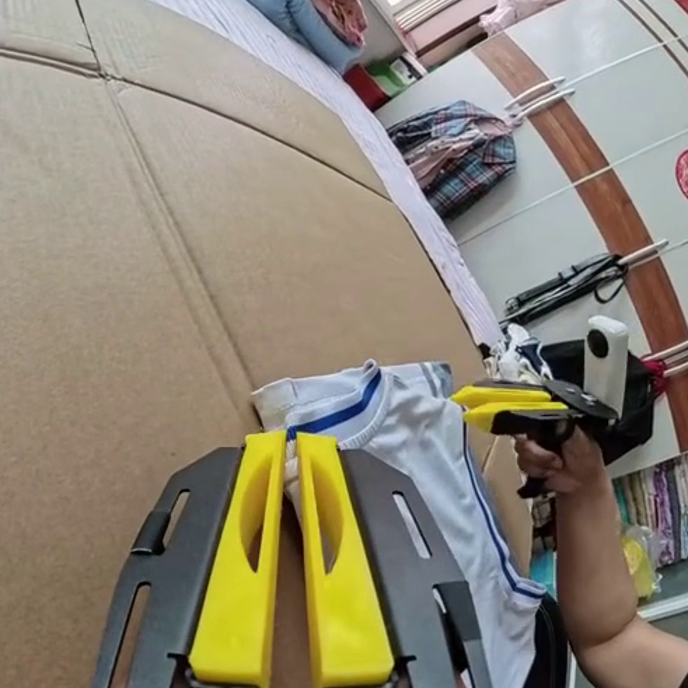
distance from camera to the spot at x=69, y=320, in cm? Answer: 19.4 cm
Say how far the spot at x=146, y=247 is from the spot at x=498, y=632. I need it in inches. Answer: 25.8 in
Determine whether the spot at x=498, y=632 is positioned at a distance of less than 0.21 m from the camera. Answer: no
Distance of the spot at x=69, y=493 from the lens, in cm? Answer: 14.7 cm
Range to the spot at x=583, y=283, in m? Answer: 2.491 m
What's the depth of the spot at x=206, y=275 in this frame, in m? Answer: 0.315 m
